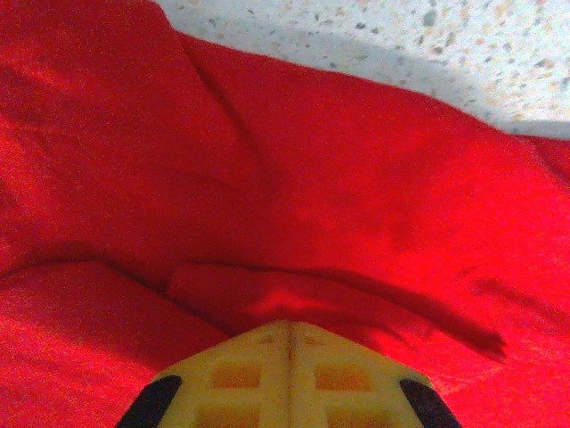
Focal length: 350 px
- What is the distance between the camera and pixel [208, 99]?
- about 8.7 cm
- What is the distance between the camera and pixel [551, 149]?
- about 11.3 cm
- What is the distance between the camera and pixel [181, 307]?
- about 10.4 cm
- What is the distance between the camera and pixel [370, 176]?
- about 9.9 cm
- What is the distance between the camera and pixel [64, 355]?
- about 9.9 cm
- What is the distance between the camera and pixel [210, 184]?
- about 9.6 cm
